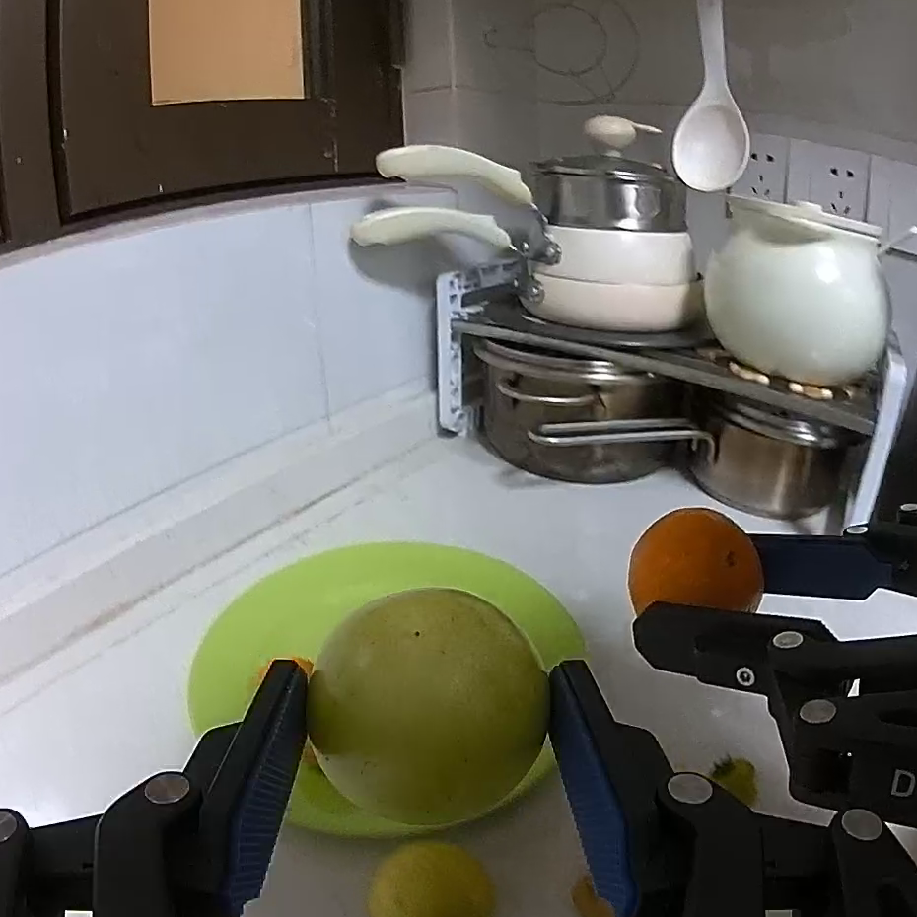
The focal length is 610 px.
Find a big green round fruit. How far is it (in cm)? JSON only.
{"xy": [425, 687], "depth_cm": 10.1}
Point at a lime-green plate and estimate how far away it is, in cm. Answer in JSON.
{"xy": [294, 607], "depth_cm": 38.0}
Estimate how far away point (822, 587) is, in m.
0.154
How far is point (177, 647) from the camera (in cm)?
36.8
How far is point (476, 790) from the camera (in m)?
0.104
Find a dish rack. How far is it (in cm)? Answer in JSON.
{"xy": [474, 301], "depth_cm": 55.5}
